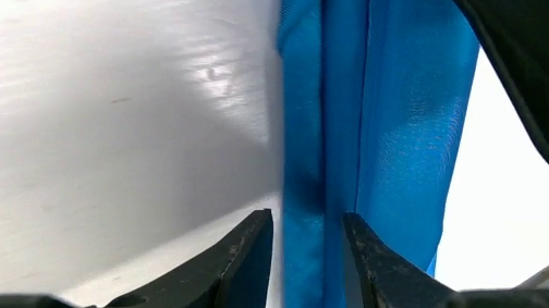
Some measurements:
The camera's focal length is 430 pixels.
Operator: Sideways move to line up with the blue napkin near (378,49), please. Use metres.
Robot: right 0.025
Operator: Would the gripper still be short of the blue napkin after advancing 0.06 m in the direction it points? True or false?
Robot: false
